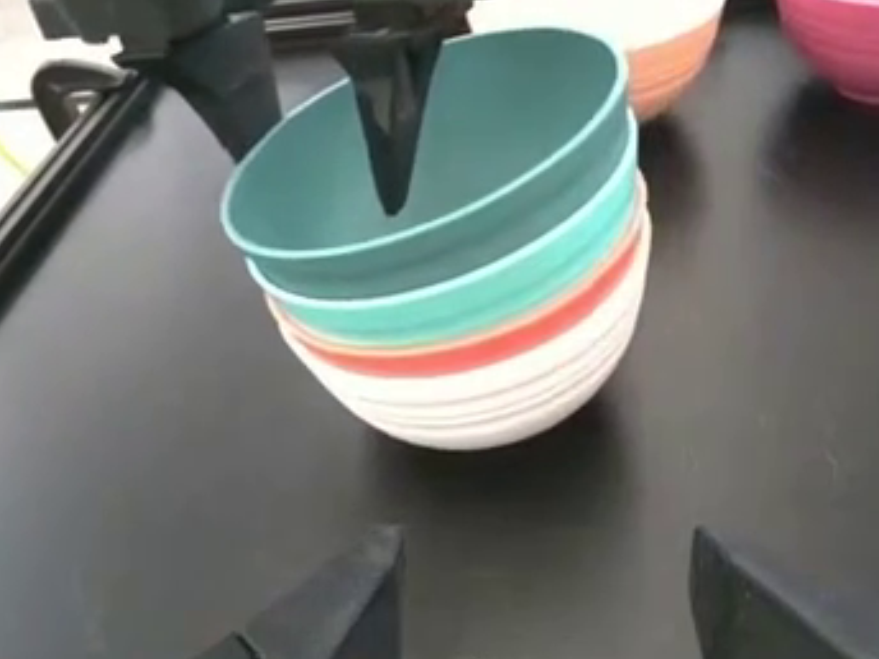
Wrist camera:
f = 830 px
Quick one: gripper-relative move to the dark green bowl at (471, 146), all three components?
a. 1.3 centimetres left; 4.6 centimetres up; 27.6 centimetres forward
b. 1.3 centimetres left; 4.6 centimetres down; 27.6 centimetres forward
Answer:
a
